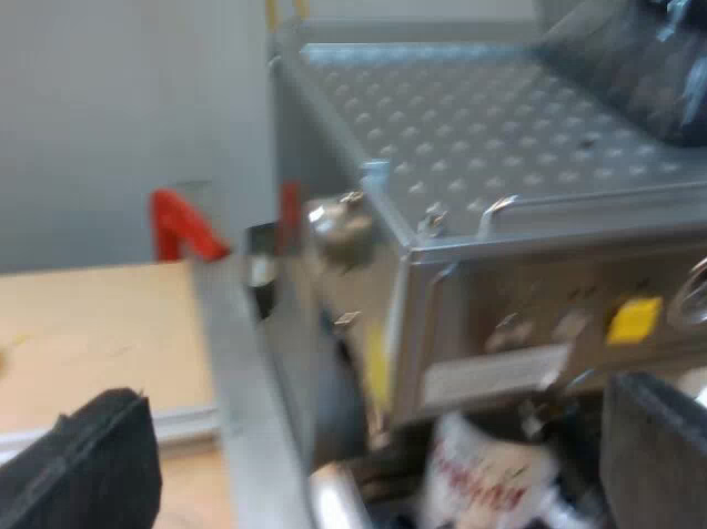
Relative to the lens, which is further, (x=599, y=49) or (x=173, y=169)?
(x=173, y=169)

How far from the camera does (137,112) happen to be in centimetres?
80.6

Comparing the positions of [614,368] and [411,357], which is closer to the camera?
[411,357]

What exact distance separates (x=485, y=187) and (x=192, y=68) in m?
0.59

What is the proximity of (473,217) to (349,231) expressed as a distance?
7.0cm

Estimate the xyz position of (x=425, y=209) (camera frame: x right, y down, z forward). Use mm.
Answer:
(29, -22, 270)

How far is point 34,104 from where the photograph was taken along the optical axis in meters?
0.77

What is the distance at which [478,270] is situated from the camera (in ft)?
0.84

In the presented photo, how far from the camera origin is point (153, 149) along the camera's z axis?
838mm

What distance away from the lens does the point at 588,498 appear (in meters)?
0.32

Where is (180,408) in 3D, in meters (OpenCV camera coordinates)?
(-0.145, 0.121, 0.567)

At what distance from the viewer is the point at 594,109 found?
37.5 centimetres

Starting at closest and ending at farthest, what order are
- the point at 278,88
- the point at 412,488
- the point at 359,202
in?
the point at 359,202 < the point at 278,88 < the point at 412,488

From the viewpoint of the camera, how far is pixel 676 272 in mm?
293

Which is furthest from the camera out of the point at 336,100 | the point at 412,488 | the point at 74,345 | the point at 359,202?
the point at 74,345

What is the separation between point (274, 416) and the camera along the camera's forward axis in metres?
0.53

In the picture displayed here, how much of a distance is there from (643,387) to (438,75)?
322 mm

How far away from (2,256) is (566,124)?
2.454ft

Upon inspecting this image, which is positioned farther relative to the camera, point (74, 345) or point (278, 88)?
point (74, 345)

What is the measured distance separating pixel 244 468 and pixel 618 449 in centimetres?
41.5

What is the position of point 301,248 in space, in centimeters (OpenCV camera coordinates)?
(-3.4, -1.0, 43.7)

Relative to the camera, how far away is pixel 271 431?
518 mm

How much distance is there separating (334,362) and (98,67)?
0.51 meters
